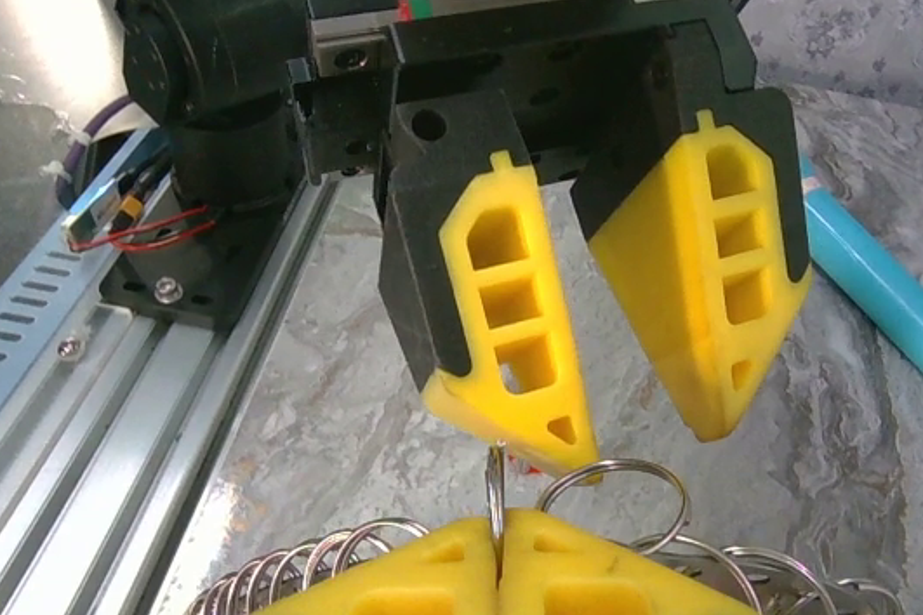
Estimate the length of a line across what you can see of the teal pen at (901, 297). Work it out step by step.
Actual size ≈ 3.2 cm
Edge pixels: (875, 323), (918, 282)
Apparent size = √((918 - 875)² + (323 - 282)²) = 59 px
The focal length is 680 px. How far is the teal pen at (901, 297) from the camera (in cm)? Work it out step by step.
Depth = focal length × actual size / apparent size = 680 × 3.2 / 59 = 36.9 cm
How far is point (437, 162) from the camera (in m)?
0.118
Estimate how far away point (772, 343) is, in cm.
13.7
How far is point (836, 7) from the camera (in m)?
0.586
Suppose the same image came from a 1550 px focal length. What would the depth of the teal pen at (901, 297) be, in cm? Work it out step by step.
Depth = focal length × actual size / apparent size = 1550 × 3.2 / 59 = 84.1 cm
